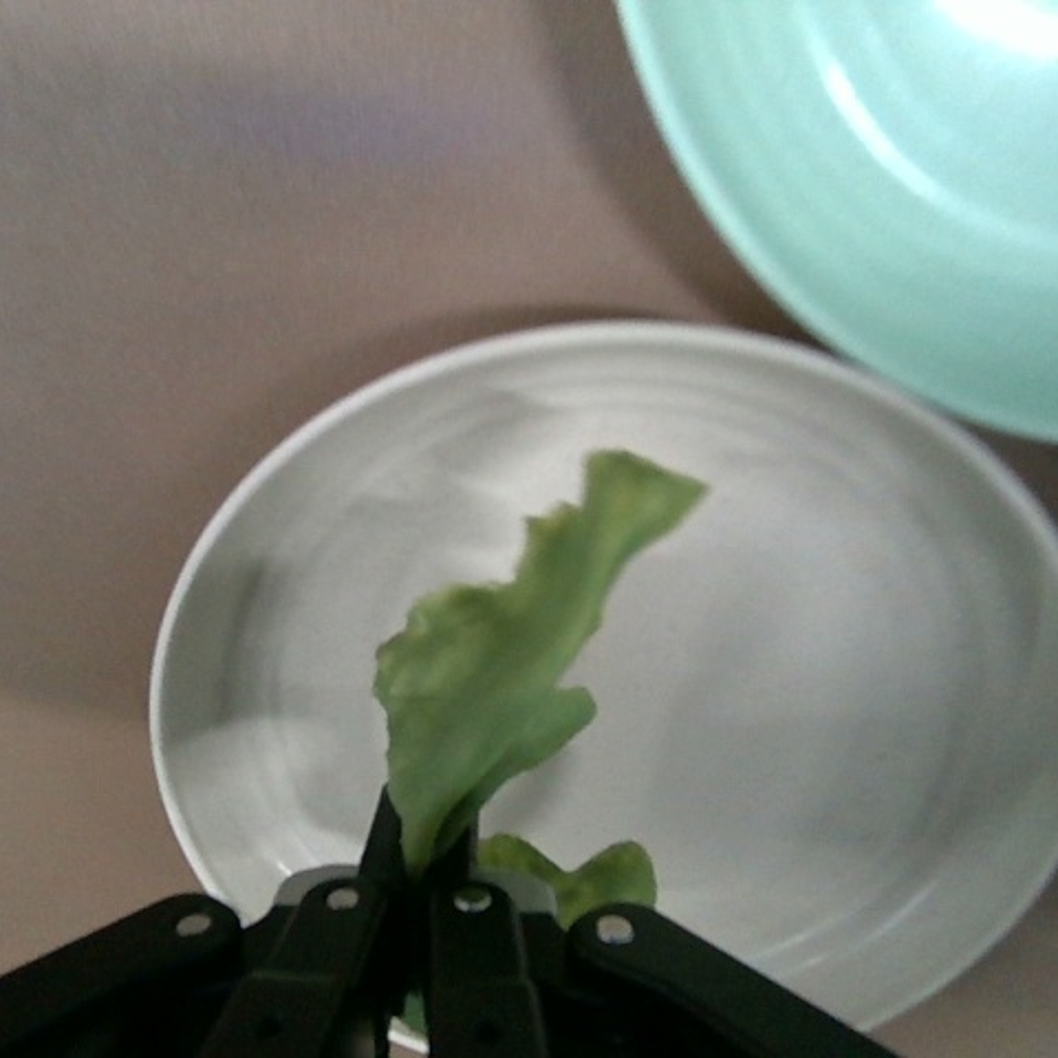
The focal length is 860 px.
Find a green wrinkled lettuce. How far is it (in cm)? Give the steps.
Position in the image: (472, 699)
Endpoints: (389, 764), (701, 486)
Span in pixels = sqrt((701 - 389)**2 + (764 - 486)**2) = 418 px
Physical span ~ 6.4 cm
Depth = focal length * physical span / span in pixels = 860 * 6.4 / 418 = 13.2 cm
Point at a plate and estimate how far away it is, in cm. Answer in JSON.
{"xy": [845, 673], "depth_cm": 19.0}
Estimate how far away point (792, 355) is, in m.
0.146
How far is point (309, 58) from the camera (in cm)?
15.4
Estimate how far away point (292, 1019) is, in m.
0.090
